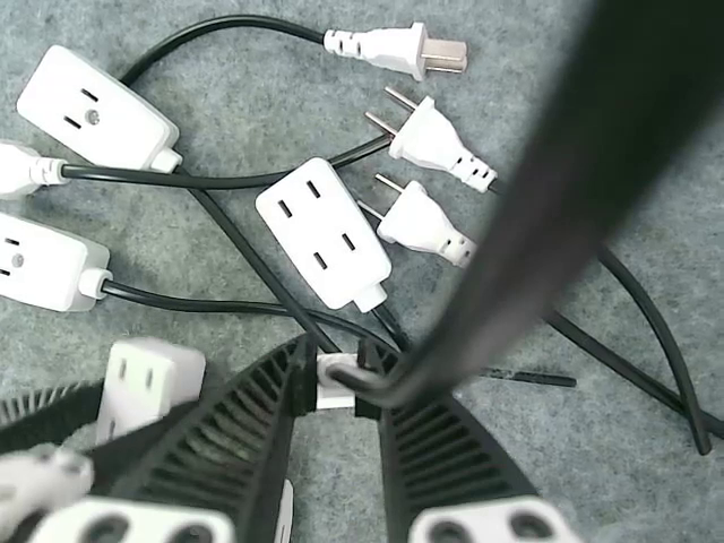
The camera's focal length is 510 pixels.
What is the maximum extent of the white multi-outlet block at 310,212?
5.7 cm.

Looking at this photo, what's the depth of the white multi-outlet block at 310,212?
17.8 cm.

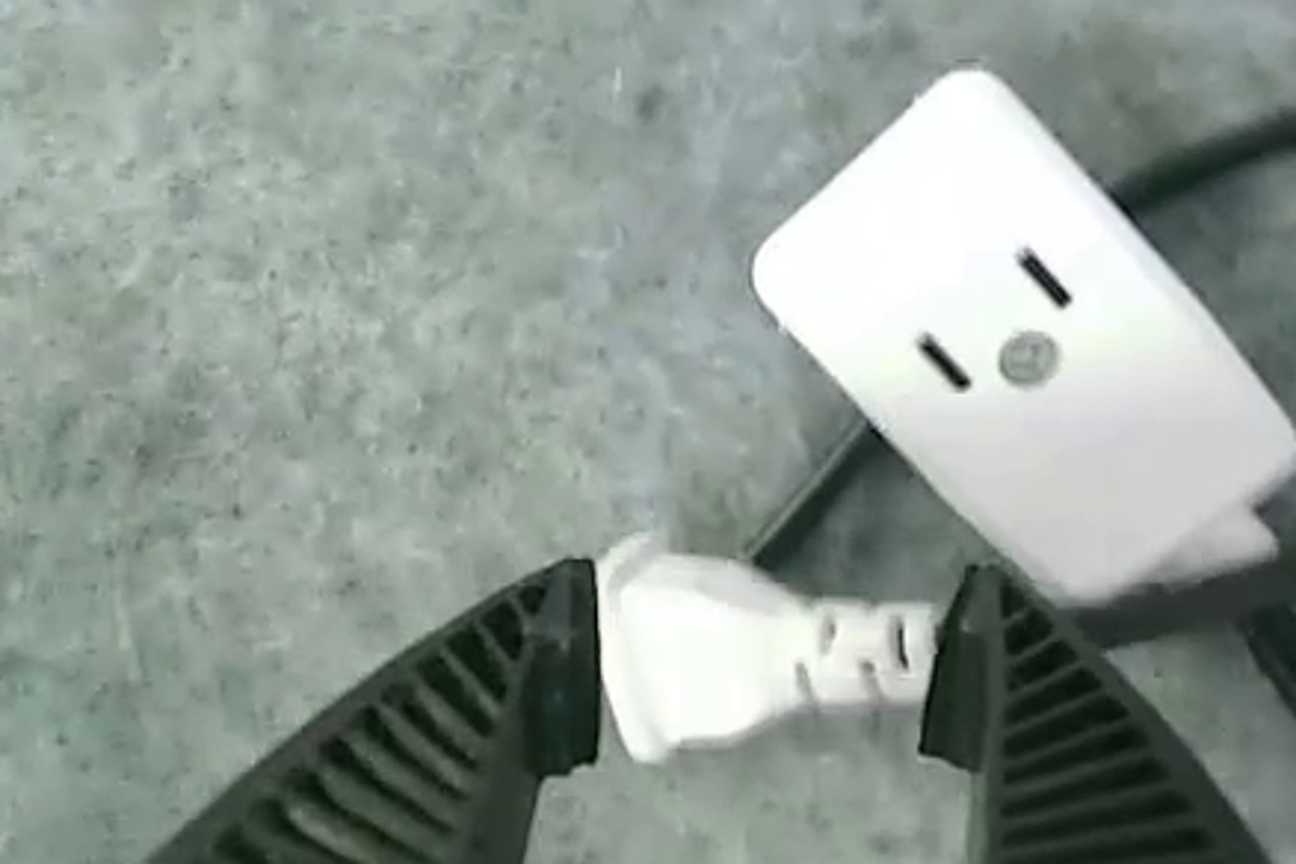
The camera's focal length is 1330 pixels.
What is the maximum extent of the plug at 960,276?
4.8 cm.

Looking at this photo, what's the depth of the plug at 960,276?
12.3 cm.

